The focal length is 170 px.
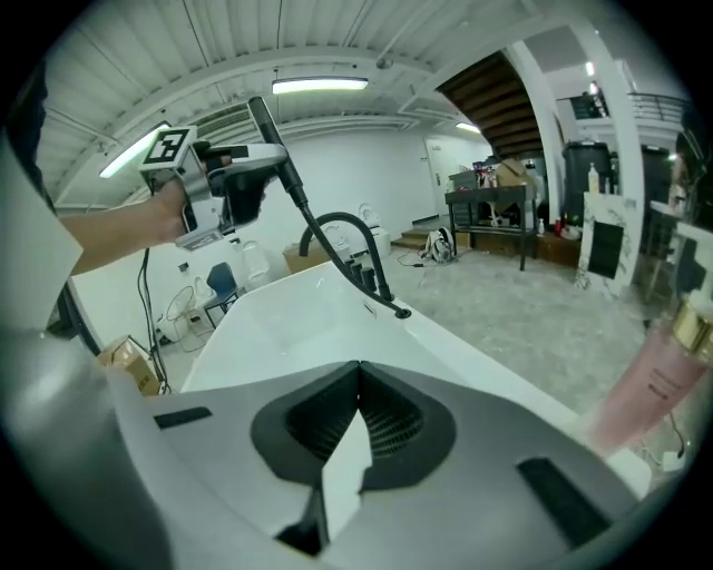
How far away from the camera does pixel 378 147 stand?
281.8 cm

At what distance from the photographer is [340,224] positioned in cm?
299.0

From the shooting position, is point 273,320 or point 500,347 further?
point 273,320

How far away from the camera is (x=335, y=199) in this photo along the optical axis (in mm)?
2836

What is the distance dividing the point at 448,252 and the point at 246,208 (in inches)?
85.66

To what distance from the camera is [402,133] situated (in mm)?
2891

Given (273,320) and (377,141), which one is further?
(377,141)

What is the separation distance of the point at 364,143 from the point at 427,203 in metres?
1.910

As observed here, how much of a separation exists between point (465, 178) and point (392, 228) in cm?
169.9

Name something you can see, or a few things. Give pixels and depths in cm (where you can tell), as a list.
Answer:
- holder [401,313]: 42.3 cm
- pink bottle [652,384]
- faucet [374,253]: 46.1 cm

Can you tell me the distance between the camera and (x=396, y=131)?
2.834 meters

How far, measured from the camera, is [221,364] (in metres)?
0.510

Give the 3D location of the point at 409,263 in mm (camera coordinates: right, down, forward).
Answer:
(693, -277, 2307)

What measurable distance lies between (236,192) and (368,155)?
354.5 cm

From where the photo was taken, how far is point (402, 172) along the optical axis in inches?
123.64

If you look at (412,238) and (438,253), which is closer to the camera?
(438,253)

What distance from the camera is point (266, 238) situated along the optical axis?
261.0 cm

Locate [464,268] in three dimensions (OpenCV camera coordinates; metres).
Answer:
(1.170, -0.159, 1.722)
